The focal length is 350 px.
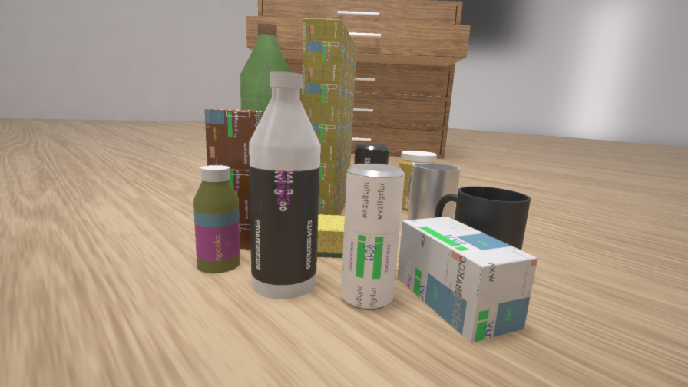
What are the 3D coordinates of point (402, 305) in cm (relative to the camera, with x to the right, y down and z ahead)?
(5.8, 11.0, 33.8)

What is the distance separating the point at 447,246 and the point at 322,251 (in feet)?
0.581

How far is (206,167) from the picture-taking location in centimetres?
38.1

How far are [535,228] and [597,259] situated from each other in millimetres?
127

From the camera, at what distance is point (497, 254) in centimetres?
29.6

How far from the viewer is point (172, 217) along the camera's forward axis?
563 millimetres

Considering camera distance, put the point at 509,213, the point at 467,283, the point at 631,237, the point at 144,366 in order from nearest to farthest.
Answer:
1. the point at 144,366
2. the point at 467,283
3. the point at 509,213
4. the point at 631,237

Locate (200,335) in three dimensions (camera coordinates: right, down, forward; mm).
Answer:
(-117, 115, 281)

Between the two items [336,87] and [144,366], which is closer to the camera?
[144,366]

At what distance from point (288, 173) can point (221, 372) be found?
0.163 metres

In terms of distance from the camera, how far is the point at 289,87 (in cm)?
31.4

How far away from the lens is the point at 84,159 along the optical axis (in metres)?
1.054

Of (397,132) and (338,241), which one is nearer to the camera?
(338,241)

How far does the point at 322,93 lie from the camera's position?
0.495 m

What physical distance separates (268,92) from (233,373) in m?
0.417

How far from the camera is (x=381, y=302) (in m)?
0.325

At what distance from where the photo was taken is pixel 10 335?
0.270 m
